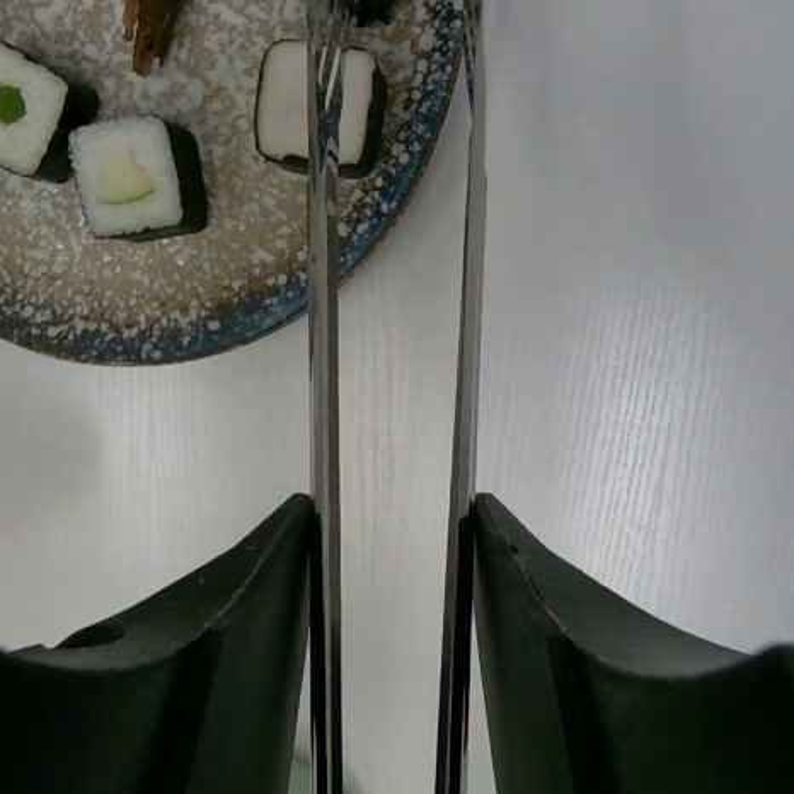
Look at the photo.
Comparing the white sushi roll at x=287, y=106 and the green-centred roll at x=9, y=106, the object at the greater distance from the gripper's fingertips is the green-centred roll.
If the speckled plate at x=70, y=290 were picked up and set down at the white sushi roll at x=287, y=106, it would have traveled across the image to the right.
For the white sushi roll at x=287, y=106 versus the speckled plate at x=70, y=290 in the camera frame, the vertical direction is up.
